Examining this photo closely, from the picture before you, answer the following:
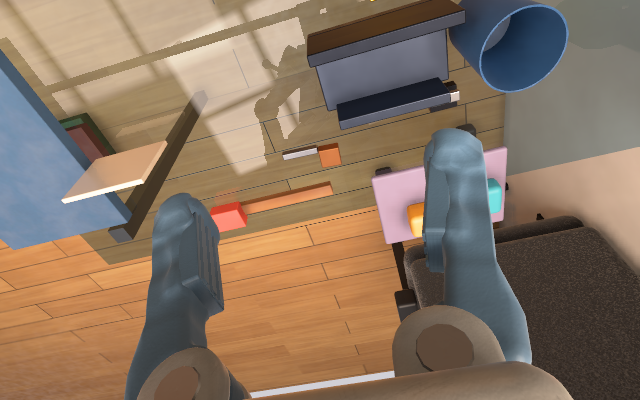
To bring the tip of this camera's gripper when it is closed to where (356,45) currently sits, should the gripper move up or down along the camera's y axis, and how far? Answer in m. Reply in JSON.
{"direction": "up", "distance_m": 0.171}

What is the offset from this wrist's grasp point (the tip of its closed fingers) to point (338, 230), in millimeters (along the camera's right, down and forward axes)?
(92, 152, 1628)

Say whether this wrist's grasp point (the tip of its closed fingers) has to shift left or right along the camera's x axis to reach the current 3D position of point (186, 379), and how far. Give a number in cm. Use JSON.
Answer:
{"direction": "left", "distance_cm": 2.3}

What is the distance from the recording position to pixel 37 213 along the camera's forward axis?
642 millimetres

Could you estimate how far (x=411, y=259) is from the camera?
3.543 feet

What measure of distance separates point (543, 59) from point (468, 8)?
4.21 inches

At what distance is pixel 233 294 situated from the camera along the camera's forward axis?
2041 millimetres

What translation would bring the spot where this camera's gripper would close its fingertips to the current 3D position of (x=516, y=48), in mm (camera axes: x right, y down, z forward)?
(251, -187, 335)

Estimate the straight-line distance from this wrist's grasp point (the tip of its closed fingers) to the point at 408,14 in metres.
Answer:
0.392

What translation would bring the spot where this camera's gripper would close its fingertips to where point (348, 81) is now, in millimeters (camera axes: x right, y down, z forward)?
(43, -164, 391)

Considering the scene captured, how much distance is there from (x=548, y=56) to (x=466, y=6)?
0.379ft

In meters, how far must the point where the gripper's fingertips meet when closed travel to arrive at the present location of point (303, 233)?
1.645

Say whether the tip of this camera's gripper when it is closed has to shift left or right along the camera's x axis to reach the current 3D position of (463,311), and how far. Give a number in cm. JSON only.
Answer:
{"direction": "right", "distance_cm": 2.8}

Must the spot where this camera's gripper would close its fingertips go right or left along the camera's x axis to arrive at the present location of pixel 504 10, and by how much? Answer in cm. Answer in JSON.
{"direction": "right", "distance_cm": 19.2}

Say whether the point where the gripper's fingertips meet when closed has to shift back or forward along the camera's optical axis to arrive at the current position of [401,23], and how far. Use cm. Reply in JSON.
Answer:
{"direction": "forward", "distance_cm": 28.9}

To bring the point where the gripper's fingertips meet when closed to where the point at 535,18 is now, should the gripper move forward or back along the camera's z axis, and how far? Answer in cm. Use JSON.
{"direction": "forward", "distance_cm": 29.6}

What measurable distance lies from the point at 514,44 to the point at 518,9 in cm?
11.8

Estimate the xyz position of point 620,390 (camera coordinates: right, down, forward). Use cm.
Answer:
(55.7, 35.3, 67.0)

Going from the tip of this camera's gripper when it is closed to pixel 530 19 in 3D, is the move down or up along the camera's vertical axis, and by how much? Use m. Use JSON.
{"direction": "up", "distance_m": 0.211}

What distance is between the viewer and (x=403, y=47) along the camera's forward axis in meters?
0.487
